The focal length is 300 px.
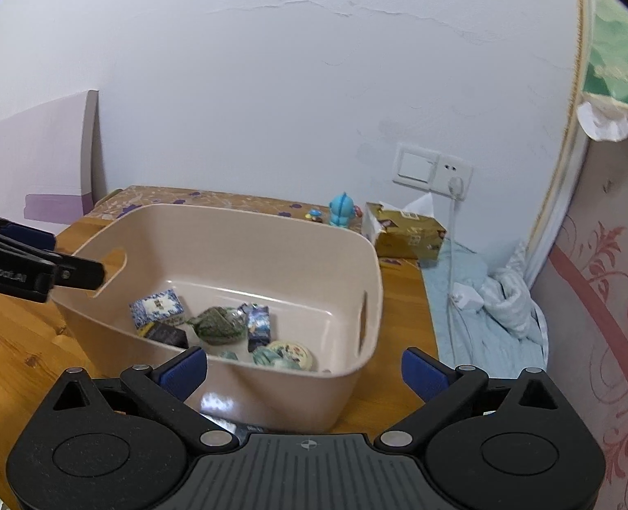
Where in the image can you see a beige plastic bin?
(364, 278)

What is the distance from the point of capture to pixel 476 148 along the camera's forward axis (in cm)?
57.3

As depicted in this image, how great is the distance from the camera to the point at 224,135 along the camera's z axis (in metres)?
0.645

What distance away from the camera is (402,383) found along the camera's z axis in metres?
0.309

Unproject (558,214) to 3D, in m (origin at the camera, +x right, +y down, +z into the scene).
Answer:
(0.580, -0.110, 0.550)

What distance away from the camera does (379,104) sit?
56.7 centimetres

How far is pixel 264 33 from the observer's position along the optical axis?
0.514 metres

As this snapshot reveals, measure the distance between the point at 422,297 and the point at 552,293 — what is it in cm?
40.3

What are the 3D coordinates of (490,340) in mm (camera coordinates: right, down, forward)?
(323, 149, 475)

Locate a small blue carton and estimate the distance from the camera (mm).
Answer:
(259, 326), 327 mm

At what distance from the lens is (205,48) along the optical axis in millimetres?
538

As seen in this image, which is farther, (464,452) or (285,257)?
(285,257)

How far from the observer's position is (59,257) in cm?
13.0

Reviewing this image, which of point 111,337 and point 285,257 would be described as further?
point 285,257

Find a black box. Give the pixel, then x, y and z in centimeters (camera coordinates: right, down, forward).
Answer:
[168,336], at (-14.1, 7.7, 26.5)

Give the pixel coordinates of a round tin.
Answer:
(291, 353)

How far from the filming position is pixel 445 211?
0.657m

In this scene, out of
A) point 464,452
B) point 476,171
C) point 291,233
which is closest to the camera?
point 464,452

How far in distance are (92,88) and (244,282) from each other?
761mm

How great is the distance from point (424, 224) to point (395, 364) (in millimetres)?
283

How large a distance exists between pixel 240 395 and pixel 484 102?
67.8cm

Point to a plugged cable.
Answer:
[456,184]

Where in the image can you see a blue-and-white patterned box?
[156, 307]
